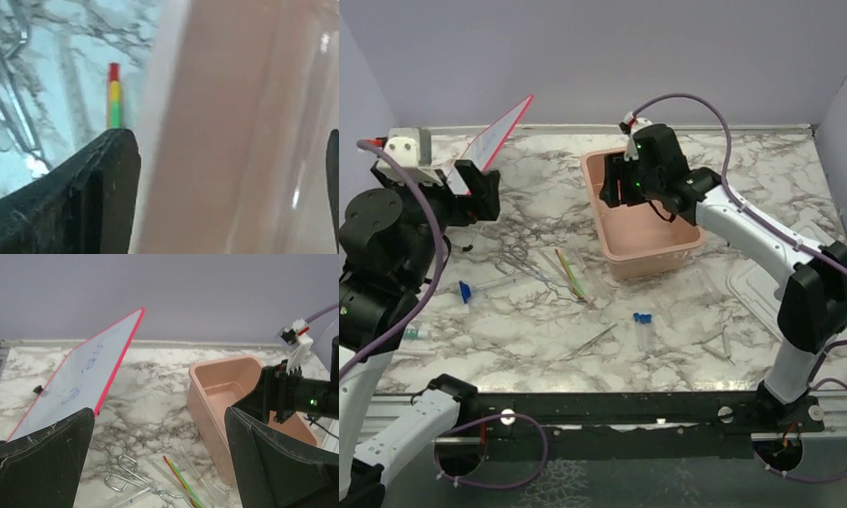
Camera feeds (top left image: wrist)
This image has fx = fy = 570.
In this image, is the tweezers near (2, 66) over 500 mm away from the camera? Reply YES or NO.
NO
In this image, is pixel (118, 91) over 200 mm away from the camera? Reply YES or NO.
YES
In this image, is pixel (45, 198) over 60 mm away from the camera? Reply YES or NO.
YES
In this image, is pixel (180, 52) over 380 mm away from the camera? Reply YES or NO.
NO
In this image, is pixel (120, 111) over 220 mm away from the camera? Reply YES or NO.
YES
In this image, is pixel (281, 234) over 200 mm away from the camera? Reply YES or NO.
YES
